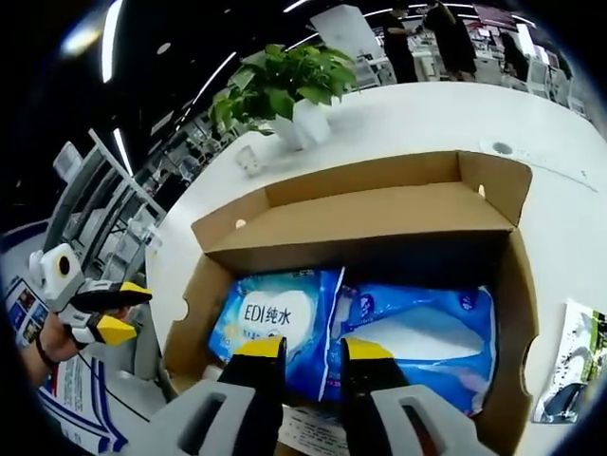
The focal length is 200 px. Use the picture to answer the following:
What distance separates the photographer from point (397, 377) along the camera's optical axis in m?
0.063

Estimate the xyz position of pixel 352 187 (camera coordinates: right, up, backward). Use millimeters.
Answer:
(53, 76, -260)

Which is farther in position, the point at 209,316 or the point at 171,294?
the point at 171,294

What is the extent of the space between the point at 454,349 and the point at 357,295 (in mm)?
78

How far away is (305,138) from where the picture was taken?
1.563 feet

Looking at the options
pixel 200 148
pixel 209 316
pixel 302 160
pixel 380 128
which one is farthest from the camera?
pixel 200 148

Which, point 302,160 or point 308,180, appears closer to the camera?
point 308,180

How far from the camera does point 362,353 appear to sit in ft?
0.277

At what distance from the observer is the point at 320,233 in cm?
15.9

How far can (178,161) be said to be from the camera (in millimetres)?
4436

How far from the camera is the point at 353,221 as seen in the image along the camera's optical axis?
6.32 inches

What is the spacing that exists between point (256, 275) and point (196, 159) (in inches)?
220.55

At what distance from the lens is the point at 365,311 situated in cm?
12.6

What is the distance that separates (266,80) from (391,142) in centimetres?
29.7

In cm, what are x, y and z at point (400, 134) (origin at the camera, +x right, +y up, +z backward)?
(18.4, 22.8, -34.5)

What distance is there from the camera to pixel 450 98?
0.367m

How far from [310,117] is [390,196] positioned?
1.228 ft
